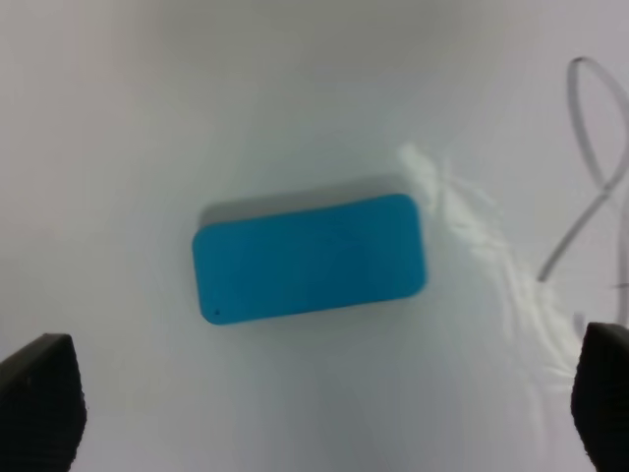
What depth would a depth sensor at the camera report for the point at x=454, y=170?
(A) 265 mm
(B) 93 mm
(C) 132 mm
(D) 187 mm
A
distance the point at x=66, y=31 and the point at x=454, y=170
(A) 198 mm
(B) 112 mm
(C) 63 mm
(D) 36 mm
A
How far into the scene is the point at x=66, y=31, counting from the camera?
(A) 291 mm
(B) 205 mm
A
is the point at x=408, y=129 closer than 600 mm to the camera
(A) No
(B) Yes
B
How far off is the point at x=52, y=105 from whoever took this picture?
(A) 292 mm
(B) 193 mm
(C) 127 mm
A
